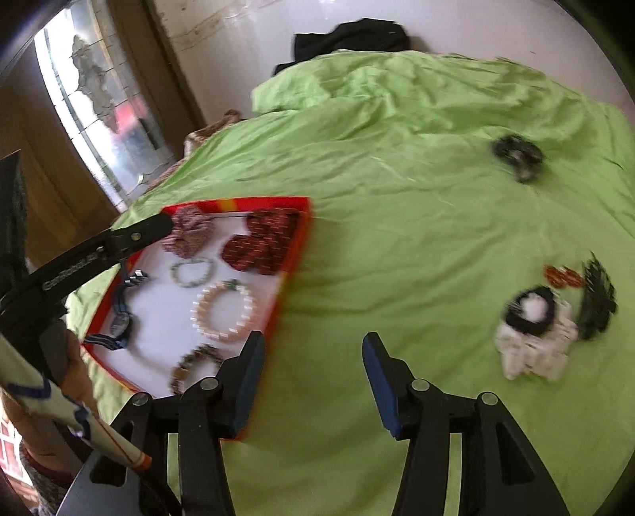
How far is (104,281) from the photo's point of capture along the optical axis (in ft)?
1.034

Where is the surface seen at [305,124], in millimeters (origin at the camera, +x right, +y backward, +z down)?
(-16, -428, -304)

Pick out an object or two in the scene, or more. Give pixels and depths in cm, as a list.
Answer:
- bed [397,246]: 24.0 cm

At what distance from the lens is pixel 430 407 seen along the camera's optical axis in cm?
6.2

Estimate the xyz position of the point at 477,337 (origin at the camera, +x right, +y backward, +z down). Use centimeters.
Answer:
(13.6, -16.4, 5.3)

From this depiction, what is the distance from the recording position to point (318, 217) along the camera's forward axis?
29.8 centimetres

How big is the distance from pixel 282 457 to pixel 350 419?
5.8cm

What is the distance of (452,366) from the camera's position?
0.157m

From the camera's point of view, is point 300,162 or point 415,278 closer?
point 415,278

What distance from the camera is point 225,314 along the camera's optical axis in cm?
22.4

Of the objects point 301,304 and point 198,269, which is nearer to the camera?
point 301,304

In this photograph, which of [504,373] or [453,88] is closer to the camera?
[504,373]

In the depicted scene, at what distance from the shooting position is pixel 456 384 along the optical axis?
0.148 meters

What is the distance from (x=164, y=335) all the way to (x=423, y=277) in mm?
269

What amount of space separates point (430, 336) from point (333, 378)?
0.280 feet

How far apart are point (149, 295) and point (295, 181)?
0.877ft

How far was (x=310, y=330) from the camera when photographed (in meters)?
0.205

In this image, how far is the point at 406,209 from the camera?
0.272m
